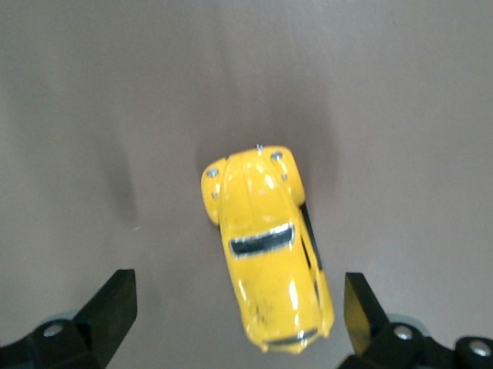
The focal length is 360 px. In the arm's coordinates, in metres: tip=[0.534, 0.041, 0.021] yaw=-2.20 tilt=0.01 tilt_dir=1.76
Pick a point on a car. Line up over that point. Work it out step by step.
Car: at (266, 245)
Where the gripper would land: (243, 279)
Offset right in the picture ≈ 0.011 m
Offset up in the picture ≈ 0.019 m
Picture right, in the arm's axes = (cos(yaw), sin(yaw)) = (cos(-2.20), sin(-2.20)) = (-0.589, -0.808)
Picture up, in the arm's axes = (-sin(yaw), cos(yaw)) = (0.808, -0.589)
Move = offset right * picture right + offset up * picture up = 0.011 * (-0.589, -0.808) + 0.019 * (0.808, -0.589) = (0.009, -0.020) m
New position = tip + move = (0.534, 0.041) + (0.009, -0.020) = (0.543, 0.021) m
Length of the move = sqrt(0.009^2 + (-0.020)^2) = 0.022 m
Lined up to begin with (within 0.02 m)? 0.022 >= 0.02, so no
